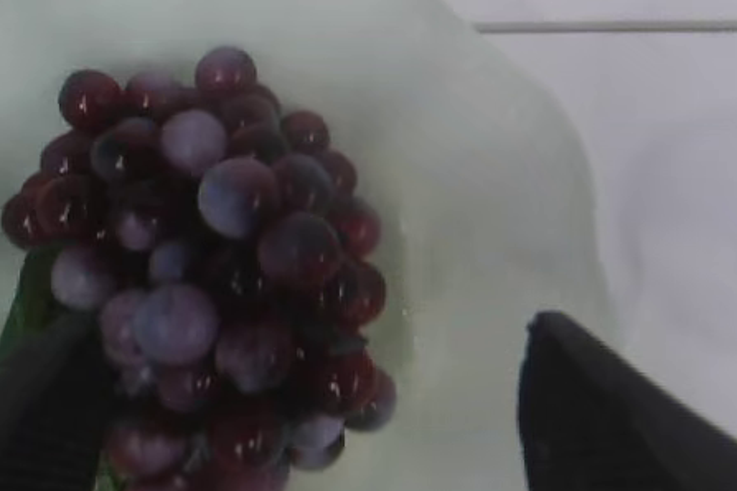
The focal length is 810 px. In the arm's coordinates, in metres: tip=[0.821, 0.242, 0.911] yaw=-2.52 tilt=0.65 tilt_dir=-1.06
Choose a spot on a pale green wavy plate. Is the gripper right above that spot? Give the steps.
Pale green wavy plate: at (462, 117)
Spot straight below the gripper: (284, 375)
Error right in the picture ≈ 0.055 m
Error up in the picture ≈ 0.075 m
Picture right, in the arm's axes = (cos(yaw), sin(yaw)) = (cos(-2.52), sin(-2.52)) = (-0.813, -0.582)
Picture up, in the arm's axes = (-sin(yaw), cos(yaw)) = (0.582, -0.813)
Move = error right × picture right + error up × picture up = 0.055 × (-0.813, -0.582) + 0.075 × (0.582, -0.813) = (-0.001, -0.093) m
New position = tip + move = (0.821, 0.242) + (-0.001, -0.093) = (0.820, 0.149) m
Length of the move = √((-0.001)² + (-0.093)²) = 0.093 m
Lined up (within 0.02 m)? 0.093 ≥ 0.02, so no
